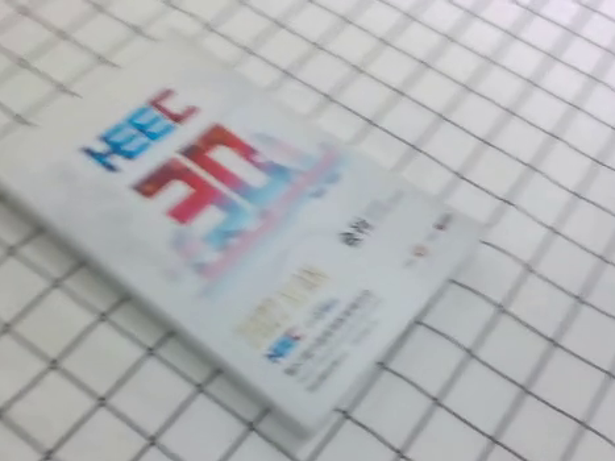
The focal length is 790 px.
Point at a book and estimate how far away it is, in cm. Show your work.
Position in the image: (282, 250)
Opposite edges: (97, 91), (397, 338)
Size in pixels = √((397 - 97)² + (338 - 91)²) = 389 px
Real size ≈ 29.6 cm
Distance = focal length · real size / size in pixels = 790 · 29.6 / 389 = 60.1 cm
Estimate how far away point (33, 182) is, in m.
0.562
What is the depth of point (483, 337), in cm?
55.3
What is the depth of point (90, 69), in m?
0.646
